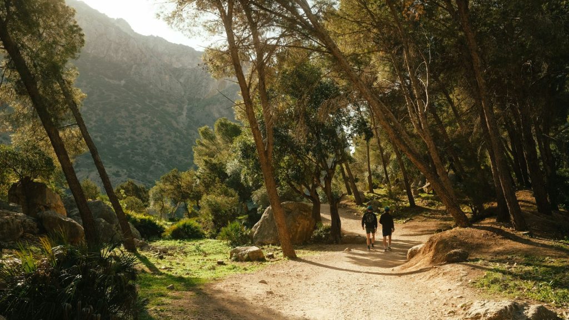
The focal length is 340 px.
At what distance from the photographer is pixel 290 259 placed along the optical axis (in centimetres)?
1204

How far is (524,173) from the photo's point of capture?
20.6 meters

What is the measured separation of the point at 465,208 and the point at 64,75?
74.3ft

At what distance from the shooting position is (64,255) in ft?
13.9

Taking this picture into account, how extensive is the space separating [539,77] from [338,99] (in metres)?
9.95

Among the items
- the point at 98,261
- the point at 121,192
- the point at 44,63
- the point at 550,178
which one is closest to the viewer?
the point at 98,261

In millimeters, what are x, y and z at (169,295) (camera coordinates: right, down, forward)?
(-2210, 2593, 6551)

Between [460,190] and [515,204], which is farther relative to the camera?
[460,190]

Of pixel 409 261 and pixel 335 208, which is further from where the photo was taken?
pixel 335 208

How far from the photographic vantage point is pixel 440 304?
5.83 metres

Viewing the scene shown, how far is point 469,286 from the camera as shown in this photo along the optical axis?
6234mm

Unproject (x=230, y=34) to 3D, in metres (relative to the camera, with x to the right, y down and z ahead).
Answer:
(-1.81, -4.24, 11.52)

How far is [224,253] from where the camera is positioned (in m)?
14.3

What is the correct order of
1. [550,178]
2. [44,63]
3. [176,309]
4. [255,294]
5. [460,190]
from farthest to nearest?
[460,190] → [550,178] → [44,63] → [255,294] → [176,309]

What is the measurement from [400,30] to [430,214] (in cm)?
1538

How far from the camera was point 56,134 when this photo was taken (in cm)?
1037

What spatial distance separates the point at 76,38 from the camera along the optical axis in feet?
44.5

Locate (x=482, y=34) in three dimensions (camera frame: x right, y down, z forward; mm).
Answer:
(7345, -4646, 12672)

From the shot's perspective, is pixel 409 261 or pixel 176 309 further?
pixel 409 261

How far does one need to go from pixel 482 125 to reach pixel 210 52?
1057 centimetres

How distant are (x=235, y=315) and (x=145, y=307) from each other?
1.48 meters

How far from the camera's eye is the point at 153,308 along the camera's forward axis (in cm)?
552

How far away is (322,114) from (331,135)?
16.8 ft
